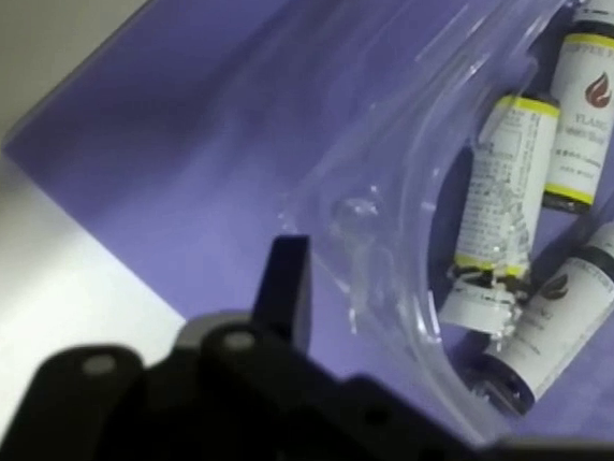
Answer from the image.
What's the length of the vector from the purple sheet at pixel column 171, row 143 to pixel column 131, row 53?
Roughly 0.026 metres in a straight line.
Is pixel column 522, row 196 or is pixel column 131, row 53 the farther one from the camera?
That would be pixel column 522, row 196.
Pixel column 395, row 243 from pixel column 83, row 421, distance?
About 0.166 metres, straight-line.
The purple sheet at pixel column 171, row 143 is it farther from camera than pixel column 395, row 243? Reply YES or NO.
NO
